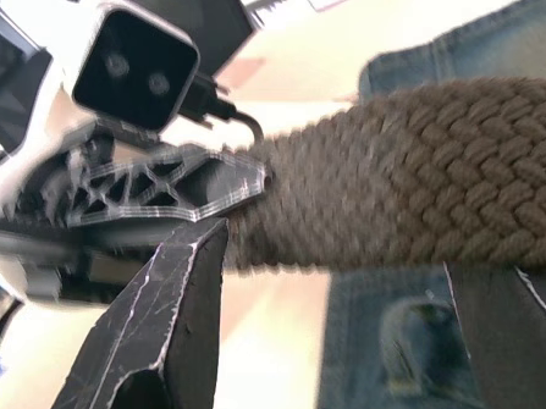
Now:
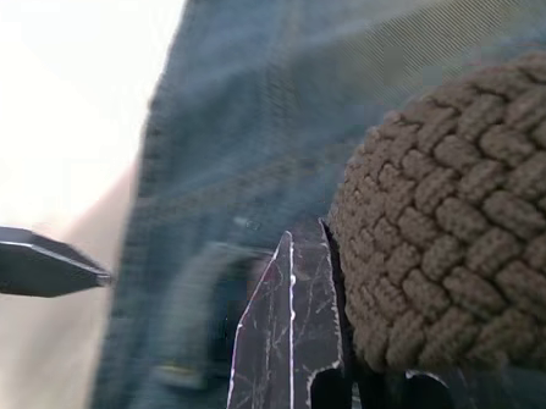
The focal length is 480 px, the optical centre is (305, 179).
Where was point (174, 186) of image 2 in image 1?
hidden
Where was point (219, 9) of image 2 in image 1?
hidden
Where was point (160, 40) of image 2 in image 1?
hidden
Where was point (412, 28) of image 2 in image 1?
out of view
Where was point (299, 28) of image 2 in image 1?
hidden
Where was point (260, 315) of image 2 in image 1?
on the gripper
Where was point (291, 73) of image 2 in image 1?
hidden
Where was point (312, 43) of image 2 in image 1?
hidden
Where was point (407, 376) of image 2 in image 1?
on the gripper
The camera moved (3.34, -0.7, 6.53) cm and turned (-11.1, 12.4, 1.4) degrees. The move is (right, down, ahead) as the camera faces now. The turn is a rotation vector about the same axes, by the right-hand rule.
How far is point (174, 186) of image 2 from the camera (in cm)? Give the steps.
In image 1: hidden, so can't triangulate
Estimated depth: about 21.3 cm
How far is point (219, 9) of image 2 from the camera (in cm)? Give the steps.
In image 1: hidden, so can't triangulate
Estimated depth: about 28.0 cm
